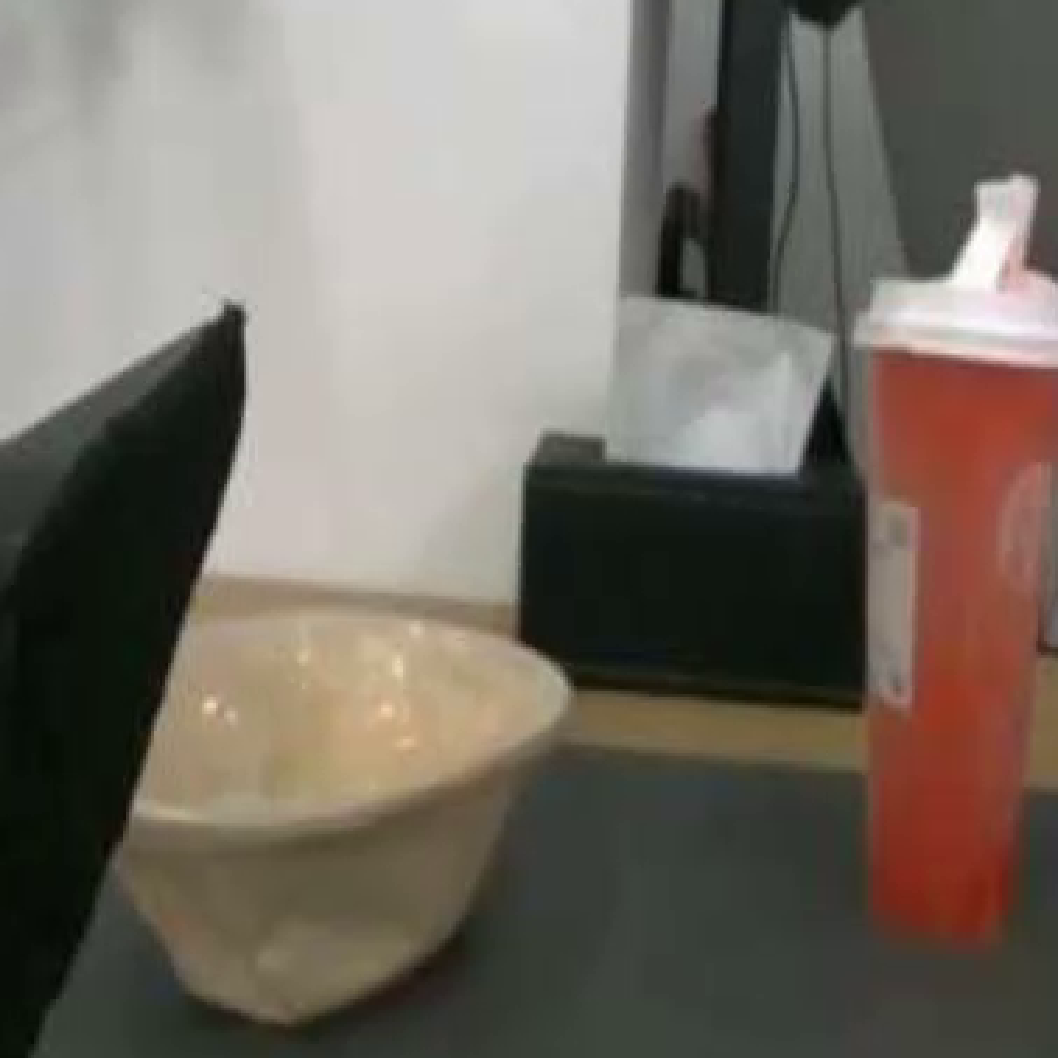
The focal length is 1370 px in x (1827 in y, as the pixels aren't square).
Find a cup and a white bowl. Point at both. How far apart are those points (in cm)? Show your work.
Cup: pixel (972, 356), depth ≈ 48.7 cm
White bowl: pixel (284, 874), depth ≈ 40.5 cm
Offset across the image ≈ 25.3 cm
Depth offset = 48.7 − 40.5 = 8.2 cm
Distance = √(offset across the image² + depth offset²) = √(25.3² + 8.2²) = 26.6 cm
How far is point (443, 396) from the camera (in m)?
0.918
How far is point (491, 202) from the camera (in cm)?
91.1
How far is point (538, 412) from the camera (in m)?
0.916
